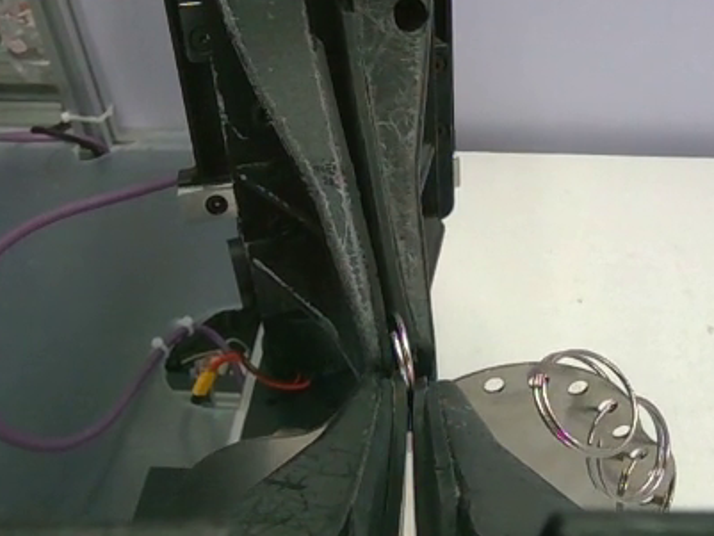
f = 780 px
### Looking at this photo, what's the depth of the surface at <187, 358>, in centimeters?
55.3 centimeters

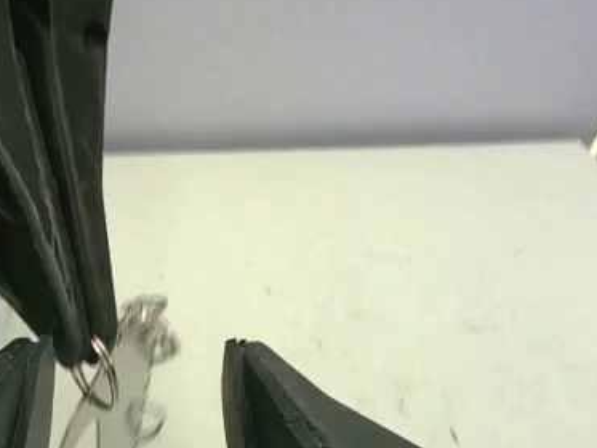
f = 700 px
### Looking at this photo, what's the depth of the surface at <485, 272>, in centimeters?
71.4 centimeters

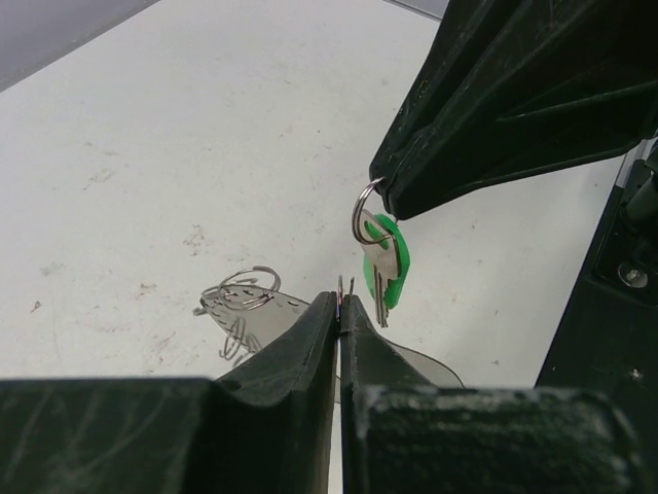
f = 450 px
### Looking at this photo, what's the depth of the surface at <325, 216>, in centimeters?
47.9 centimeters

